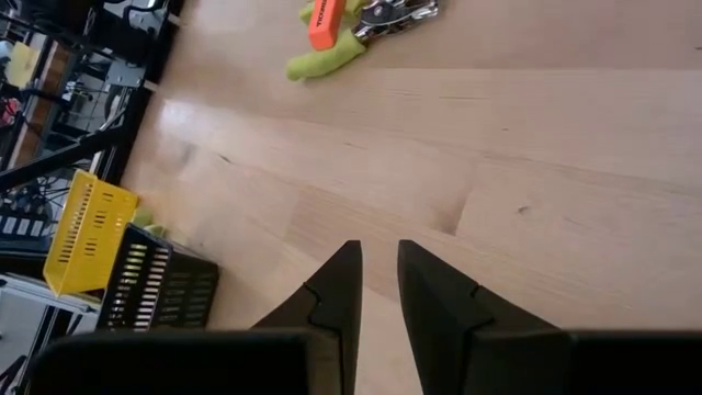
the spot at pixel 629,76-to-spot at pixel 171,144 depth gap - 30.0 centimeters
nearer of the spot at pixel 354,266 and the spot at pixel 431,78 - The spot at pixel 354,266
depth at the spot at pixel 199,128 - 41.4 centimeters
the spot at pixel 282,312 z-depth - 6.4 centimeters
